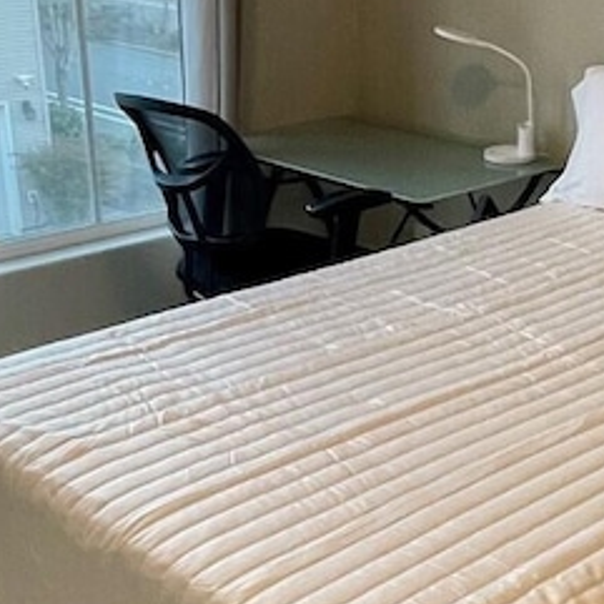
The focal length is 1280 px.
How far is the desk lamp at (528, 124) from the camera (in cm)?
341.0
